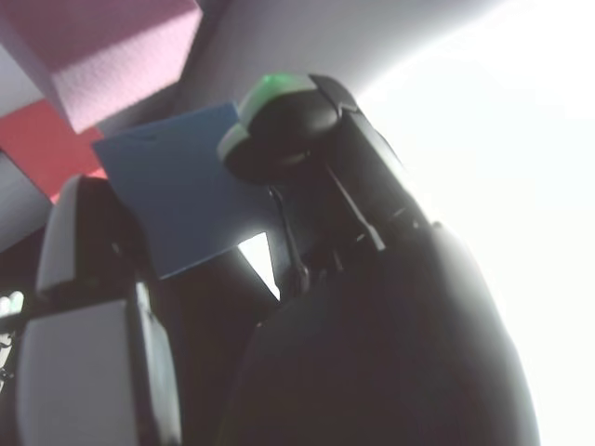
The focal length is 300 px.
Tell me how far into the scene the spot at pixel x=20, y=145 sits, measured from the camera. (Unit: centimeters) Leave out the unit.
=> 21.0
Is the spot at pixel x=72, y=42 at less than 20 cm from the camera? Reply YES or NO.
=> YES
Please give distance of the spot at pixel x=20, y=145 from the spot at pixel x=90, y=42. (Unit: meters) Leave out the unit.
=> 0.177
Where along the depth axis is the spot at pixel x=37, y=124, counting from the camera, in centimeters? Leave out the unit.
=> 21.5
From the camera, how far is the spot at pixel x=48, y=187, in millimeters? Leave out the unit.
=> 218
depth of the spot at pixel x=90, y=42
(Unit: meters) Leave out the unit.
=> 0.096
